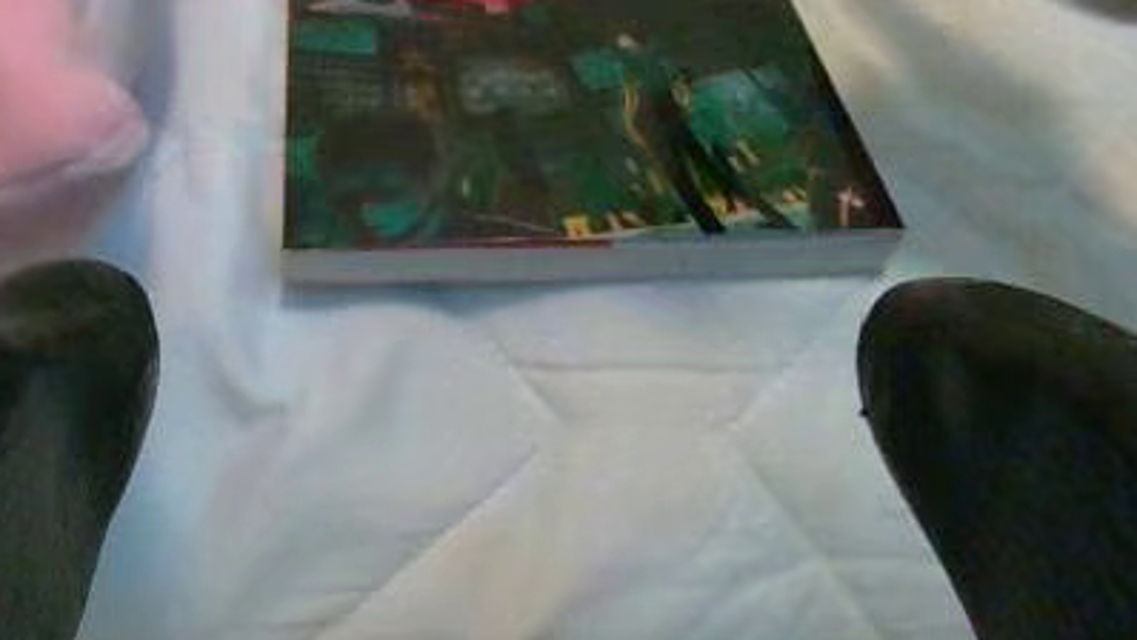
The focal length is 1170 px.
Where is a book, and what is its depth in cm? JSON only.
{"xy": [561, 75], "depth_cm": 30.3}
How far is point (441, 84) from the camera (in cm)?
29.7
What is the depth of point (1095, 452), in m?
0.072
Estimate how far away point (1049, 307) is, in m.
0.087
